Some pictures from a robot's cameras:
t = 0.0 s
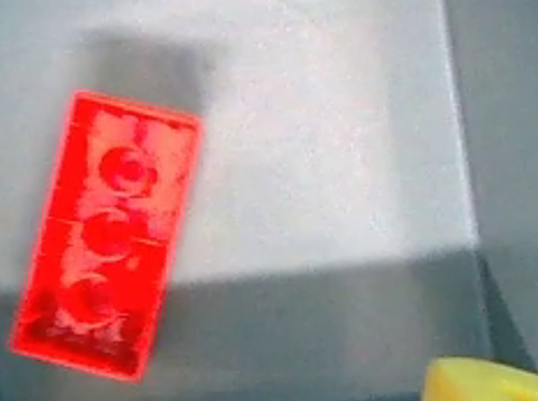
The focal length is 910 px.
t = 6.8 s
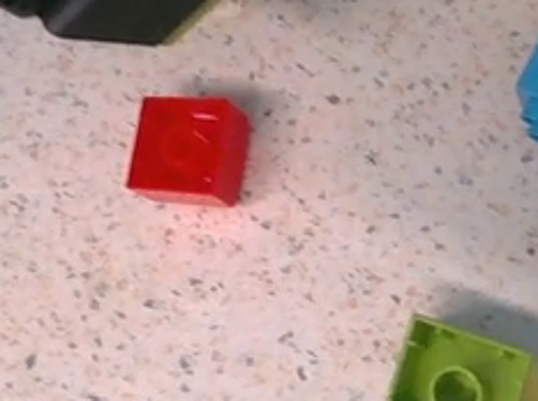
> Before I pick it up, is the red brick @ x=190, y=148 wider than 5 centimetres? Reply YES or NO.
NO
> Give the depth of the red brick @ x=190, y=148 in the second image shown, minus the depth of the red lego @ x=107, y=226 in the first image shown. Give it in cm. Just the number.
7.0
